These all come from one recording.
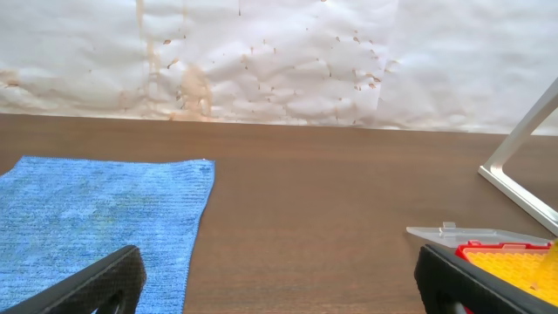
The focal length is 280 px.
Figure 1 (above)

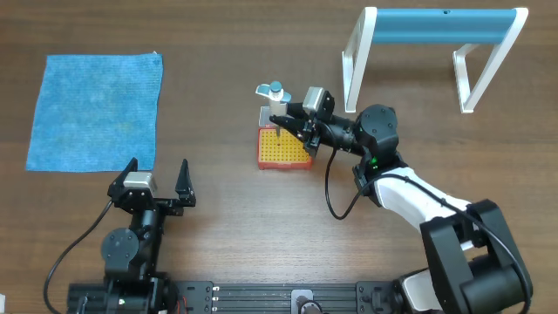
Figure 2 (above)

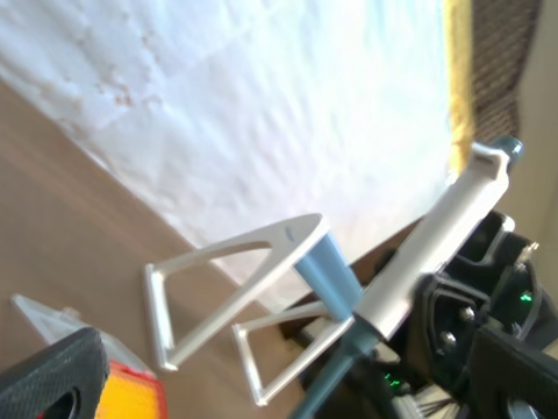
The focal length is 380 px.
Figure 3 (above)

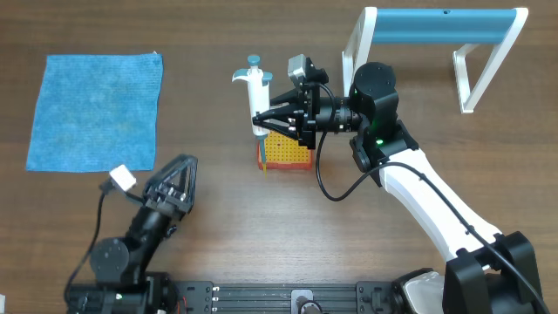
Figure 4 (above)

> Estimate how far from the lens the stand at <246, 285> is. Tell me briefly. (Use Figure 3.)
About 49.1 centimetres.
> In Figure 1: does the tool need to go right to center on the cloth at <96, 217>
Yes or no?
No
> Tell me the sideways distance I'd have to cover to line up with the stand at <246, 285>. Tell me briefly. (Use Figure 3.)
Looks like 6.3 centimetres to the left.
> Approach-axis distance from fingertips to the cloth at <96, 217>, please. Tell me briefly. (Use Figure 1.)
Looks like 18.5 centimetres.
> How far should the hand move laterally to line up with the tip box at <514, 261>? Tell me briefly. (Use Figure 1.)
Something like 22.2 centimetres to the right.
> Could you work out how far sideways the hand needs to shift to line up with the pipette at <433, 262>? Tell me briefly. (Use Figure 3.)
Probably 8.6 centimetres to the right.
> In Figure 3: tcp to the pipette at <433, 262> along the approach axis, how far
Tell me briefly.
12.7 centimetres ahead.
